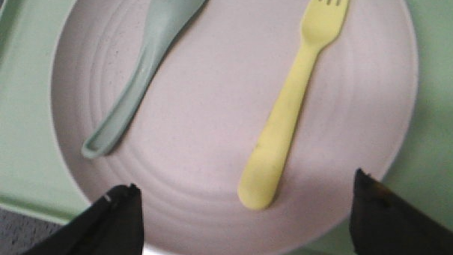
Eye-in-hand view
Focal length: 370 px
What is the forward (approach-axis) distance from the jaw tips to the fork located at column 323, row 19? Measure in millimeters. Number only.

150

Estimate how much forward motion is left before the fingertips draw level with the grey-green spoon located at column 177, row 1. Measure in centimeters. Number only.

16.6

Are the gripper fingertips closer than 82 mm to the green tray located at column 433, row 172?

no

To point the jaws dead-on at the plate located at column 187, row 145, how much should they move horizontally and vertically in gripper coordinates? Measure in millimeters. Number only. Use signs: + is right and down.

[-36, 36]

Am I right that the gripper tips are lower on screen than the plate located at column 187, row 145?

yes

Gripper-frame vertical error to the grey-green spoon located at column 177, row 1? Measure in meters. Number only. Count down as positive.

-0.051

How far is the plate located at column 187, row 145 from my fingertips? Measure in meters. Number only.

0.130

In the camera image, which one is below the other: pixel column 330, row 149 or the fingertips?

the fingertips

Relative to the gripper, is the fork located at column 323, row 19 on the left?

no

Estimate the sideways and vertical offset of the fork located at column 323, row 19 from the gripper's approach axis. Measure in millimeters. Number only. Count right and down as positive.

[53, -40]

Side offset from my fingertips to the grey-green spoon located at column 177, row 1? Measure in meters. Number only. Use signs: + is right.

-0.046

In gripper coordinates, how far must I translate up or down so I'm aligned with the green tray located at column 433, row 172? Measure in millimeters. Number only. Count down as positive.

38

